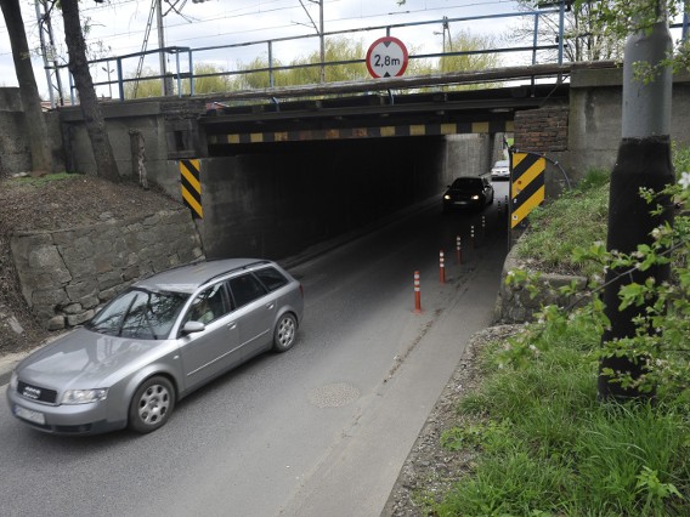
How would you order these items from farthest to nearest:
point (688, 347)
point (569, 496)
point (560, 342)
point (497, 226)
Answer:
point (497, 226) → point (560, 342) → point (569, 496) → point (688, 347)

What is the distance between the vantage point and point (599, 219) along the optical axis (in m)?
8.43

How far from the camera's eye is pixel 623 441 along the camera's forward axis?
3.58m

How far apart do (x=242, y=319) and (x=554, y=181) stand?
668 centimetres

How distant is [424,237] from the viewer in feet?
65.1

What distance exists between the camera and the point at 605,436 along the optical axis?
366 cm

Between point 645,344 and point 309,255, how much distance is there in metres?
14.5

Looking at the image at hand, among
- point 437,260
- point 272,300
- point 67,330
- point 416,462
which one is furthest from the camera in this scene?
point 437,260

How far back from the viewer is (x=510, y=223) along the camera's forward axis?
11.3 m

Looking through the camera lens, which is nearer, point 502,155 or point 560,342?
point 560,342

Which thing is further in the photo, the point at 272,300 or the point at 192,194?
the point at 192,194

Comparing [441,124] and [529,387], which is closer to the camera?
[529,387]

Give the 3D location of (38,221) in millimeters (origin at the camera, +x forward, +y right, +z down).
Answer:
(10827, -5843, -706)

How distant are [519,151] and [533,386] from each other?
7.25 metres

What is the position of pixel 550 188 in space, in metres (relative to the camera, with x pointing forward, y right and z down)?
(11.10, 4.01, -1.36)

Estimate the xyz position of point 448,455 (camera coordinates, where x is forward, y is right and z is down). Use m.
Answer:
(4.34, 0.79, 1.50)

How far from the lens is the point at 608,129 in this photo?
34.8ft

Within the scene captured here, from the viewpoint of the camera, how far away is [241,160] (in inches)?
613

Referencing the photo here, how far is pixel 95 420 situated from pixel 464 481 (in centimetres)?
420

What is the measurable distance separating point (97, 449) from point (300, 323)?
440 centimetres

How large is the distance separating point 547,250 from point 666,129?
180 inches

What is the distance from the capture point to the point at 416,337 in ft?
31.7

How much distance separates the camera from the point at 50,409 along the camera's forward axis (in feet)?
20.2
